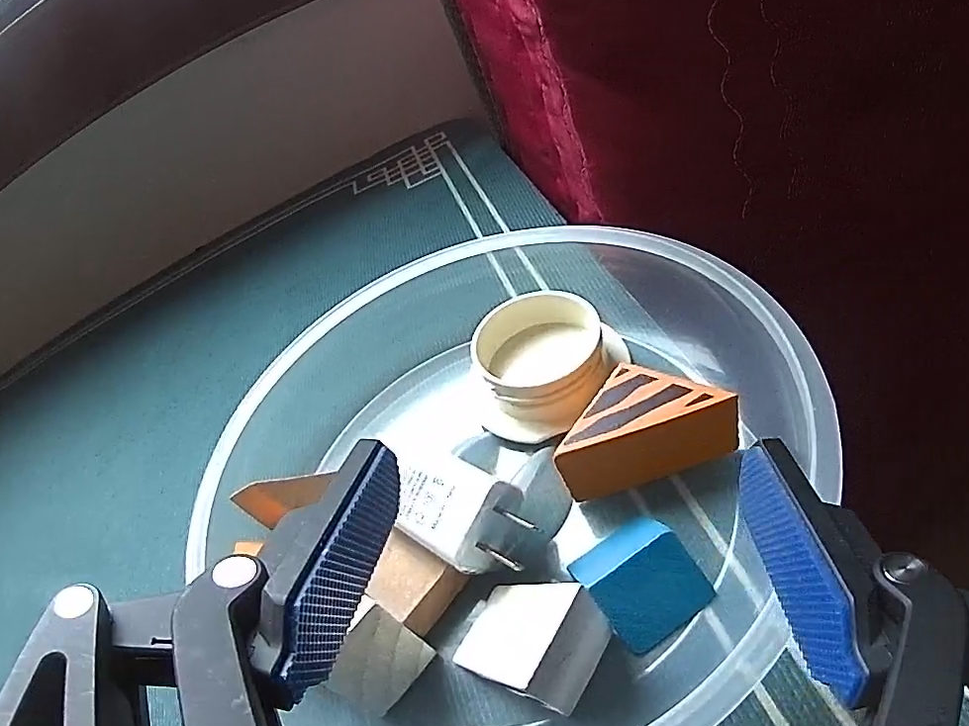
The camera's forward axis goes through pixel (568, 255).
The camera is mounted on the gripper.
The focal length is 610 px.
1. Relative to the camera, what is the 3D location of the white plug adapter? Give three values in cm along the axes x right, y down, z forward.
(-3.6, 6.7, 16.9)
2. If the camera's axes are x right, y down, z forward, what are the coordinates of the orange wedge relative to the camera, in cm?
(2.3, 4.4, 18.0)
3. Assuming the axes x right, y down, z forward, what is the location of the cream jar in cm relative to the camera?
(-1.5, 2.8, 23.2)
